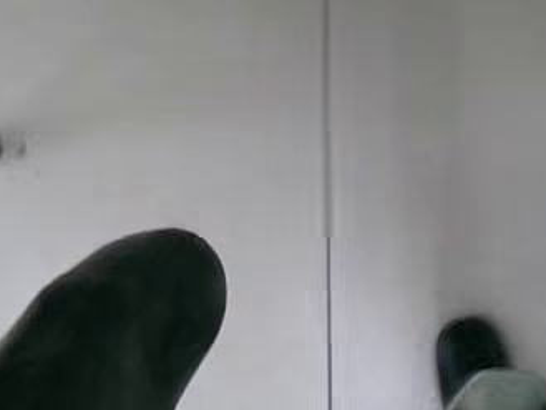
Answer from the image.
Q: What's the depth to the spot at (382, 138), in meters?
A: The spot at (382, 138) sits 0.622 meters from the camera.
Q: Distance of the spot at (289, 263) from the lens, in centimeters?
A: The spot at (289, 263) has a depth from the camera of 63.1 centimeters.
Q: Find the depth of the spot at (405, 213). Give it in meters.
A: In camera coordinates, the spot at (405, 213) has a depth of 0.619 meters.
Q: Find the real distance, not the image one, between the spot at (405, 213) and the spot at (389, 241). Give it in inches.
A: Straight-line distance, the spot at (405, 213) to the spot at (389, 241): 1.2 inches.
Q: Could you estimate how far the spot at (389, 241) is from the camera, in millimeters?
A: The camera sees the spot at (389, 241) at a depth of 622 millimeters.
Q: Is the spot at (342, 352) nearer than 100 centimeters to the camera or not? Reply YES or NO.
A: YES
